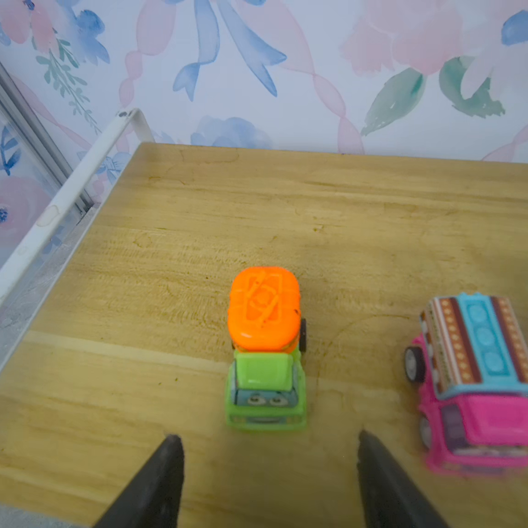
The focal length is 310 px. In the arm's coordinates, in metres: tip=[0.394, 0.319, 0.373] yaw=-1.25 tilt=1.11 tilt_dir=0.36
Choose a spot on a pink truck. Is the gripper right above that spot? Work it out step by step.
Pink truck: at (466, 360)
Where the gripper would land: (271, 461)
Error right in the picture ~ 0.062 m
Error up in the picture ~ 0.021 m
Picture right, in the arm's axes = (cos(yaw), sin(yaw)) = (cos(-1.25), sin(-1.25)) = (0.315, -0.949)
Picture up, in the arm's axes = (-sin(yaw), cos(yaw)) = (0.949, 0.315)
Move = error right * picture right + error up * picture up = 0.062 * (0.315, -0.949) + 0.021 * (0.949, 0.315) = (0.039, -0.052) m
New position = tip + move = (0.394, 0.319) + (0.039, -0.052) = (0.433, 0.267) m
Length of the move = sqrt(0.039**2 + (-0.052)**2) = 0.065 m
Lined up (within 0.02 m)? 0.065 >= 0.02, so no
